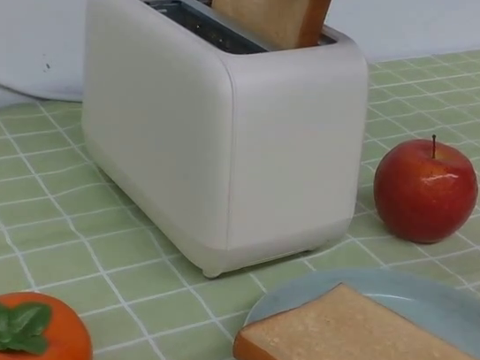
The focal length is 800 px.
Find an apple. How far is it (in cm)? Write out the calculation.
Location: (427, 188)
Opposite edges: (386, 227), (461, 153)
Size in pixels = sqrt((461 - 386)^2 + (227 - 153)^2) = 105 px
Physical size ≈ 8.2 cm
Depth = focal length * physical size / size in pixels = 800 * 8.2 / 105 = 62.5 cm
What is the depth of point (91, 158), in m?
0.72
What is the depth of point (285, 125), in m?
0.51
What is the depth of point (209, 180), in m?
0.52
